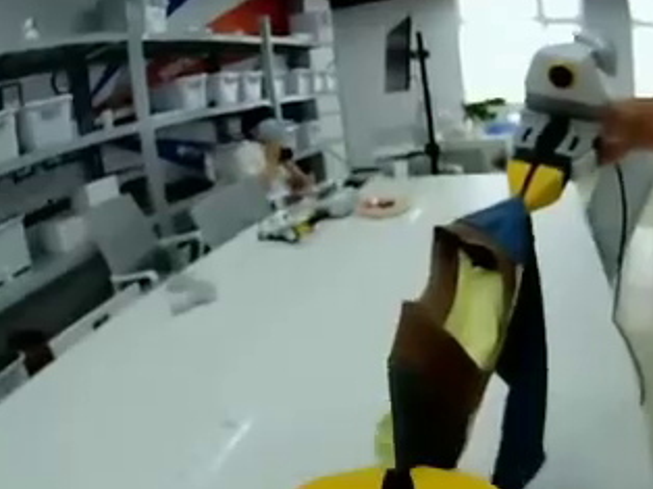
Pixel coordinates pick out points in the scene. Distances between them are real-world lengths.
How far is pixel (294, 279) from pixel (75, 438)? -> 669 millimeters.
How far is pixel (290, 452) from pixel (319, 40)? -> 4916 millimeters.
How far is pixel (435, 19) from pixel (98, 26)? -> 4542 millimeters.
